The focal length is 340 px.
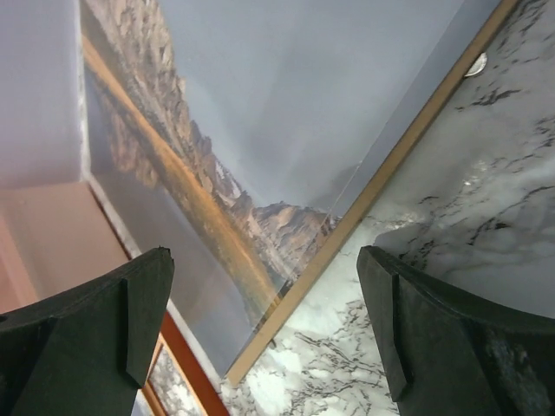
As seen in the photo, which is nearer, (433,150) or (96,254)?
(433,150)

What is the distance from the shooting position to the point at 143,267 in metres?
0.116

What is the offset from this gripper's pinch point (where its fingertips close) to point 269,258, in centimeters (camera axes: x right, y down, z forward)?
(0.0, 1.0, 5.8)

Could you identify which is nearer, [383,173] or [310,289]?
[383,173]

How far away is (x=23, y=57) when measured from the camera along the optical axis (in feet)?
1.087

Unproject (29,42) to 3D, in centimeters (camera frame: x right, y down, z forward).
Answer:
(-24.0, -16.1, 32.3)

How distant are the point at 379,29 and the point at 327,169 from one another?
5.9 centimetres

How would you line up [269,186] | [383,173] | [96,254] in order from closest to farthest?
1. [383,173]
2. [269,186]
3. [96,254]

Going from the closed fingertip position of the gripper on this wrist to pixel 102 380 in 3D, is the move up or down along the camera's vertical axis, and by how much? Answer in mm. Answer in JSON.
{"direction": "down", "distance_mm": 26}

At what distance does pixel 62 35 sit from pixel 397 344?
0.404 meters

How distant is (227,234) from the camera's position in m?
0.232

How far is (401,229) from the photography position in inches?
5.33

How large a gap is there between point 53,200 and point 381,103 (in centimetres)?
46.2

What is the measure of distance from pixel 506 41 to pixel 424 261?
78 mm

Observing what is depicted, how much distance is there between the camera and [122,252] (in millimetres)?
444

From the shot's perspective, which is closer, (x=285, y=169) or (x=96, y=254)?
(x=285, y=169)

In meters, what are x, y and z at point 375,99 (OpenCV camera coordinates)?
(0.035, -0.041, 0.125)

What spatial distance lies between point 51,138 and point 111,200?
0.118m

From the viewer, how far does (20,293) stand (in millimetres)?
359

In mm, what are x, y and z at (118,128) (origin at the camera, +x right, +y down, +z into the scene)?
(-152, -77, 319)

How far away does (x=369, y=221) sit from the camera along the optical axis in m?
0.145

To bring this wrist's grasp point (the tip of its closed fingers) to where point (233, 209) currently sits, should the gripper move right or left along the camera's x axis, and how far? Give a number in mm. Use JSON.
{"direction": "left", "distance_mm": 23}

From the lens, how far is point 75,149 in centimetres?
46.1

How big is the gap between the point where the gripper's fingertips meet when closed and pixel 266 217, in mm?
48

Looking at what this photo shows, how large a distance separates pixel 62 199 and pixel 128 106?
24.4 cm

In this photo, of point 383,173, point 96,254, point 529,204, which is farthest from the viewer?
point 96,254

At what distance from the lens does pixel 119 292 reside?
0.099 meters
